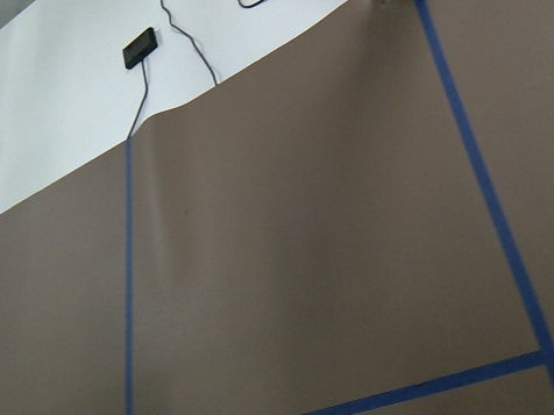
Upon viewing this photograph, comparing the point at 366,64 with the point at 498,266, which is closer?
the point at 498,266

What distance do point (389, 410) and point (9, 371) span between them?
0.510 m

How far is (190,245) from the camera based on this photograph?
0.588m

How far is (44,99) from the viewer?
3.680 ft

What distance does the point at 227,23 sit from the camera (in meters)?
0.874

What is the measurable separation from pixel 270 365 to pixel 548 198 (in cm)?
27.2

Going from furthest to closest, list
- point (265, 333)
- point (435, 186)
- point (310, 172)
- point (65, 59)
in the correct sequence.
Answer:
point (65, 59), point (310, 172), point (265, 333), point (435, 186)

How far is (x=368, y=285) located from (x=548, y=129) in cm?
19.1

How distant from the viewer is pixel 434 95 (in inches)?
18.98

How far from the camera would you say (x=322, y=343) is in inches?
18.00

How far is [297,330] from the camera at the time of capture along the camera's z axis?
476 mm

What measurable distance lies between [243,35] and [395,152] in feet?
1.458

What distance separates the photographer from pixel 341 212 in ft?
1.620

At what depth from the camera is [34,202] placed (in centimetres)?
79.4

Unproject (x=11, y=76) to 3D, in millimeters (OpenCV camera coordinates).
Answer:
(-592, -293, 1247)

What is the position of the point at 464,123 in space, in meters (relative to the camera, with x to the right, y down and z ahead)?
(0.161, -0.072, 0.455)

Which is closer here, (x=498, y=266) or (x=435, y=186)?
(x=498, y=266)

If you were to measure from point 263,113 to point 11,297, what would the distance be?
1.433ft

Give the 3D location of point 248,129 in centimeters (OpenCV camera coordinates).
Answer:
(-3.1, -8.6, 60.1)

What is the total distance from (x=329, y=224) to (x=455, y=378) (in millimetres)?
177

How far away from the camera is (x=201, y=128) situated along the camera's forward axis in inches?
25.47

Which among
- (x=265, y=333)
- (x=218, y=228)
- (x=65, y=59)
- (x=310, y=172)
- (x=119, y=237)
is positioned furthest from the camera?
(x=65, y=59)

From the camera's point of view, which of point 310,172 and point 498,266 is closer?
point 498,266
